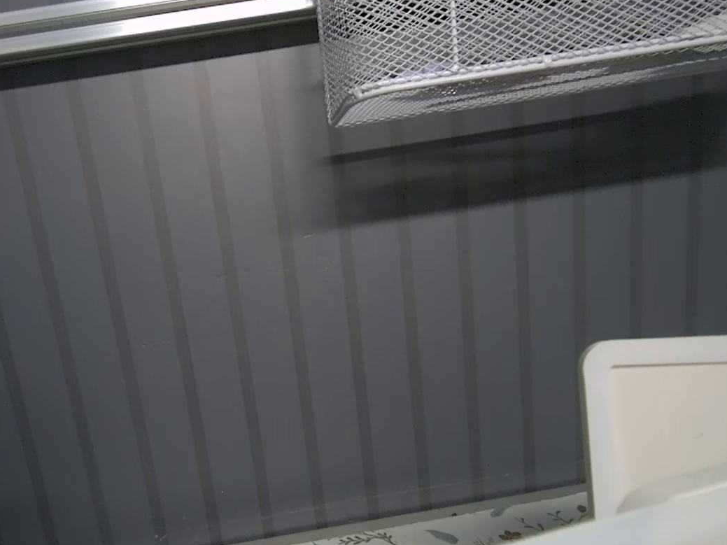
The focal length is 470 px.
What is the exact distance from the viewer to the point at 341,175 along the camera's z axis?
17.62 inches

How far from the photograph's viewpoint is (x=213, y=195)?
41.4 cm

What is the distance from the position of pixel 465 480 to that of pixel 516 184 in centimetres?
28.2

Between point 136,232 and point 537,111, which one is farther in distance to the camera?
point 537,111

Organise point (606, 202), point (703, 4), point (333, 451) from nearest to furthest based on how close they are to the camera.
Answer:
point (703, 4), point (333, 451), point (606, 202)

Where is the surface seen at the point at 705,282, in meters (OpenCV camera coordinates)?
(0.326, 0.014, 0.559)

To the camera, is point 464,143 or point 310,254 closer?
point 310,254

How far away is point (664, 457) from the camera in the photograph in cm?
22.3

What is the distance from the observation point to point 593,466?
0.229 m

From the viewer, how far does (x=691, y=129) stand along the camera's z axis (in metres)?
0.536

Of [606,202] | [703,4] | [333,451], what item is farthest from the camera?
[606,202]

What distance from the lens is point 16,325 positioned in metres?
0.366

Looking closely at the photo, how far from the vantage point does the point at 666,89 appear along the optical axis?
0.524 m

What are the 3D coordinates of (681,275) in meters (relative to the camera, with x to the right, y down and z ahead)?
(0.301, 0.008, 0.552)

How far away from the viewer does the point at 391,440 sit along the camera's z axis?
19.10 inches

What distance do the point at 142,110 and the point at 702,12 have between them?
1.351ft

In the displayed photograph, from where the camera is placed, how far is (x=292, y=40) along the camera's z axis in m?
0.426

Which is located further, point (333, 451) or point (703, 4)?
point (333, 451)

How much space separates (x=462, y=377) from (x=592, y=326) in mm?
138

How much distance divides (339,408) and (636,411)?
0.282 m

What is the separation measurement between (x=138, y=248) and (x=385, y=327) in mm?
244

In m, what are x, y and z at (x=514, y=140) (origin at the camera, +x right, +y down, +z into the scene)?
(0.130, -0.111, 0.491)

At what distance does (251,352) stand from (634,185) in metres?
0.393
